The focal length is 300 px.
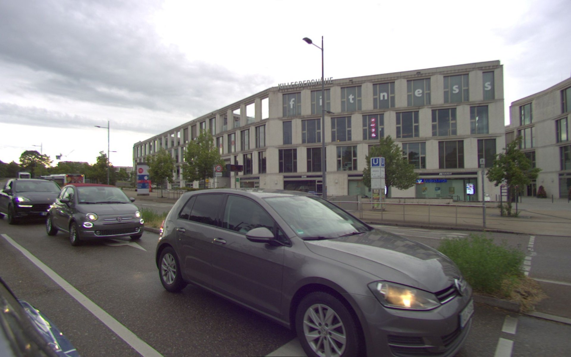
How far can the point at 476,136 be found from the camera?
35.5 m

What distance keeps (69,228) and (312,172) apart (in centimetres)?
3583

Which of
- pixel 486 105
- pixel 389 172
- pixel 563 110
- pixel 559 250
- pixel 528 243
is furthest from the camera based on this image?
pixel 563 110

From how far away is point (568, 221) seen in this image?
1550cm

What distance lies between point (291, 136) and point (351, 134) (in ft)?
32.8

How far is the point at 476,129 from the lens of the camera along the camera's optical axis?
118ft

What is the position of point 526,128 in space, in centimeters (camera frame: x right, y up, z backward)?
(4118, 804, -4986)

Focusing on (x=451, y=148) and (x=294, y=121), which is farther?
(x=294, y=121)

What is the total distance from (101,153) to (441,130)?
2134 inches

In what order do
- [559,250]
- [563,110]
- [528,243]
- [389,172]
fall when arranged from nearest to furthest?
1. [559,250]
2. [528,243]
3. [389,172]
4. [563,110]

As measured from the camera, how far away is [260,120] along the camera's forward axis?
150ft

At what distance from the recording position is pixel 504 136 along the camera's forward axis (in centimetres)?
3456

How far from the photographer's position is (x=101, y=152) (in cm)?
4833

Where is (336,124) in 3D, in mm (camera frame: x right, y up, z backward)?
(7666, 7165, -41079)

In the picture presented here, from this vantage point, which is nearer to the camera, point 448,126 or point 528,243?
point 528,243

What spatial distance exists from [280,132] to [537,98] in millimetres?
41635

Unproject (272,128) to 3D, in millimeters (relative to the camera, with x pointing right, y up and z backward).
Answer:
(-1191, 7012, -43413)

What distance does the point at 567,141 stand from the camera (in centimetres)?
4142

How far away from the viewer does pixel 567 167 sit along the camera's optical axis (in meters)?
42.2

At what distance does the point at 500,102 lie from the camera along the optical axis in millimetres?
34775

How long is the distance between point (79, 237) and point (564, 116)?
58.0 m

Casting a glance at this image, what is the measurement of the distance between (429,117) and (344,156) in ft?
41.4

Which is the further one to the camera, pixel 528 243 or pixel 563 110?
pixel 563 110
